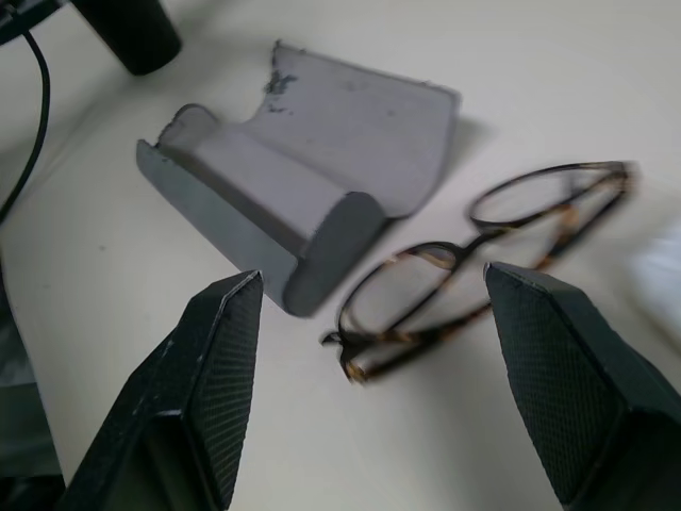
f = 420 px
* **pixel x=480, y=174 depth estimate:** 19.6 centimetres
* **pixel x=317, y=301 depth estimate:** 18.3 centimetres
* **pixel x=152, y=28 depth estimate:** 37.2 centimetres
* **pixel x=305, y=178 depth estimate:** 21.4 centimetres
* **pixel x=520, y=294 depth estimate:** 8.5 centimetres
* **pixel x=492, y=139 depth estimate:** 20.5 centimetres
